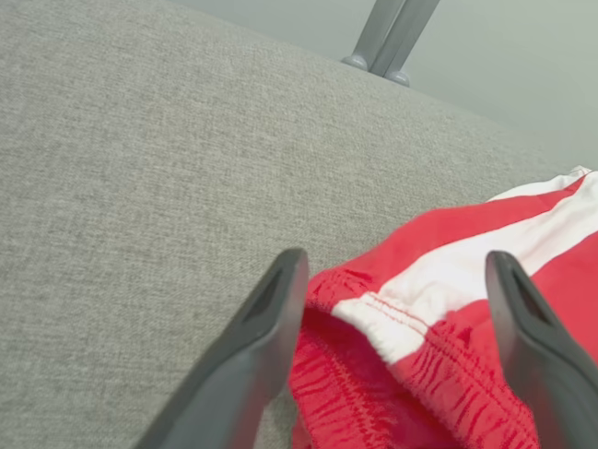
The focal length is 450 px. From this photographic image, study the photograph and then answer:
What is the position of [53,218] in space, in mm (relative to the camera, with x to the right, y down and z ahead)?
(-78, -2, 159)

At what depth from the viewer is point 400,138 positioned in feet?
0.876

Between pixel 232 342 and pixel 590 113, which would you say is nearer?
pixel 232 342

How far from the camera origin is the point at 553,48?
0.599 meters

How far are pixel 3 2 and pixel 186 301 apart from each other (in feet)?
0.584

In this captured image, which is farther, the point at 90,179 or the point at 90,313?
the point at 90,179

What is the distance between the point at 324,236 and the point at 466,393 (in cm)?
9.2

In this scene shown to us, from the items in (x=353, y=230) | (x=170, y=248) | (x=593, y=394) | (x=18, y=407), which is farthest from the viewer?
(x=353, y=230)

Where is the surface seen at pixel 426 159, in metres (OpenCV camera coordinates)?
(0.076, -0.040, 0.261)

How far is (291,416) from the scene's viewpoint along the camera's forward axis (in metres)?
0.139

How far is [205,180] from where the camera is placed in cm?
19.0

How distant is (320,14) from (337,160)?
0.425 meters

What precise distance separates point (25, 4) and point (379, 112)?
18.8 centimetres

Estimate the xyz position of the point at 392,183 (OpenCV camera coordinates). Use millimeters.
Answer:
(49, -22, 231)

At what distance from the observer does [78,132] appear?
186 mm

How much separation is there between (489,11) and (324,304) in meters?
0.585

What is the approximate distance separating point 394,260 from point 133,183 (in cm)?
10.0

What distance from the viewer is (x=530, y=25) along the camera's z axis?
0.577 m

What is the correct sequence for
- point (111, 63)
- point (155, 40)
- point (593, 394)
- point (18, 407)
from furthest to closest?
point (155, 40)
point (111, 63)
point (18, 407)
point (593, 394)

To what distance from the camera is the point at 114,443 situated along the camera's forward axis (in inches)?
4.82

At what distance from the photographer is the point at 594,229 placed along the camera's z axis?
0.230 meters

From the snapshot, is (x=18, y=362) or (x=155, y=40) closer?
(x=18, y=362)

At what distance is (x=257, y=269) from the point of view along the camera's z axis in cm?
16.9
